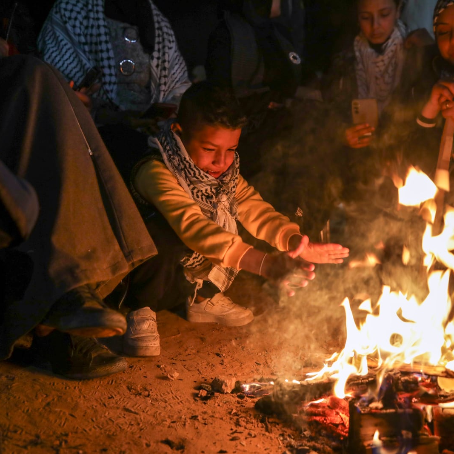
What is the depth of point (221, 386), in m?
2.355
